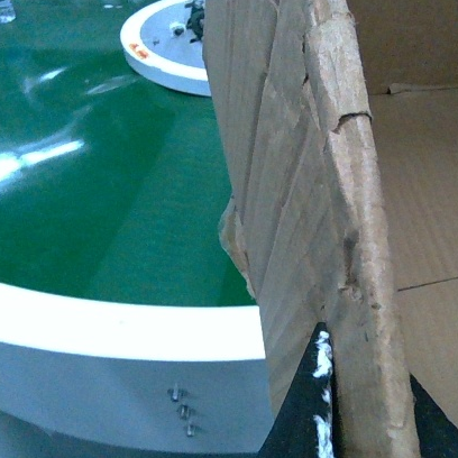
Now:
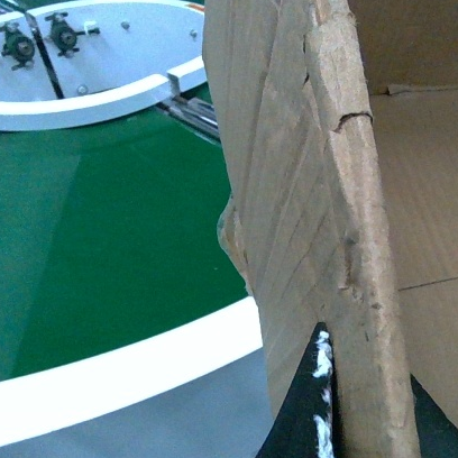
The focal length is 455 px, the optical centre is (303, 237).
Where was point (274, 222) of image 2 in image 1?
moved
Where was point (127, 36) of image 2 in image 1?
hidden
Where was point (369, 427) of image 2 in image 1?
on the gripper
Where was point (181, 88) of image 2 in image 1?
hidden
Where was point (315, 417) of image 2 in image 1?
on the gripper
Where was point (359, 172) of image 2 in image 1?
moved
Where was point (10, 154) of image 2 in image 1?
[203, 116]
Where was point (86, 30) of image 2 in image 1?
hidden
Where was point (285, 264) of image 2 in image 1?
moved
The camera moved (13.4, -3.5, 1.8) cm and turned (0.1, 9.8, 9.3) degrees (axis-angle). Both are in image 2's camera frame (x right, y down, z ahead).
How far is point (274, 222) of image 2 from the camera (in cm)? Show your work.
In image 1: it moved, so can't triangulate
Depth by eye ~ 14.4 cm
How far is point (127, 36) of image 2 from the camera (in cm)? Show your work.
In image 1: hidden, so can't triangulate
Depth by eye ~ 119.3 cm
